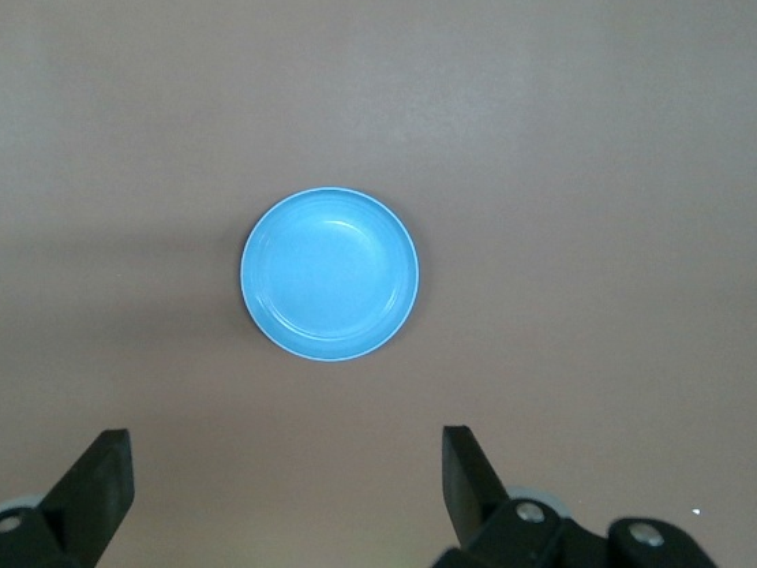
How far should I advance the hand so its fingertips are level with the blue plate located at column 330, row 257?
A. 200 cm B. 44 cm C. 425 cm D. 94 cm
Answer:
B
right of the claw: the blue plate?
A. No B. Yes
Answer:
B
